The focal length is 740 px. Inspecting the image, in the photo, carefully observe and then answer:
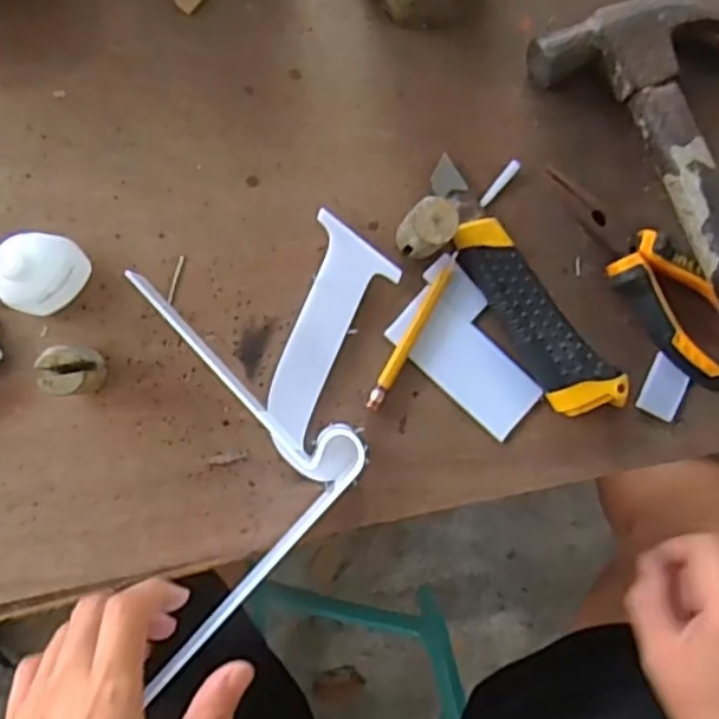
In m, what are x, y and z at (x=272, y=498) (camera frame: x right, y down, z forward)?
(-0.049, 0.078, 0.420)

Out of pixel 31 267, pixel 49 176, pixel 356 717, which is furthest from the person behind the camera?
pixel 356 717

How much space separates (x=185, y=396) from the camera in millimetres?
414

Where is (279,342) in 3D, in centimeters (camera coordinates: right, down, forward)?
(-4.6, -1.0, 42.0)

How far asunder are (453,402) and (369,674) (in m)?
0.901

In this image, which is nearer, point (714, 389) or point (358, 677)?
point (714, 389)

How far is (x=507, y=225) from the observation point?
0.436 metres

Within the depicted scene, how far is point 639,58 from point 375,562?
91.5 cm

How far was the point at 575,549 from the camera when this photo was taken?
3.949 feet

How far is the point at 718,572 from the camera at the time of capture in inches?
17.11

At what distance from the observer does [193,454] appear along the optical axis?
0.414 metres

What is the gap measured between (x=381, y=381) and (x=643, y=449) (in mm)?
162

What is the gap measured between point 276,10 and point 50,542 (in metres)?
0.328

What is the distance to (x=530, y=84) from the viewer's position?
43.3 cm

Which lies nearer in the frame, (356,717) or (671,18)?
(671,18)

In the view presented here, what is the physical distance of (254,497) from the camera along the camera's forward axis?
0.419 meters

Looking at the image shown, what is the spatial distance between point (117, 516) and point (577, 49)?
365mm

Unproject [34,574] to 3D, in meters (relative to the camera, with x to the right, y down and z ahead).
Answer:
(-0.178, 0.117, 0.405)

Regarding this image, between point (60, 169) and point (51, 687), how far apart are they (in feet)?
0.873

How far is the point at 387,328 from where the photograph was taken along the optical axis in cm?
42.5

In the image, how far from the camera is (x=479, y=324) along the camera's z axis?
431 mm

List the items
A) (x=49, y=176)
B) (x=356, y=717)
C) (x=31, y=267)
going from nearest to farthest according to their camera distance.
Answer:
(x=31, y=267) → (x=49, y=176) → (x=356, y=717)

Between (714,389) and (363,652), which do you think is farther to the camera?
(363,652)
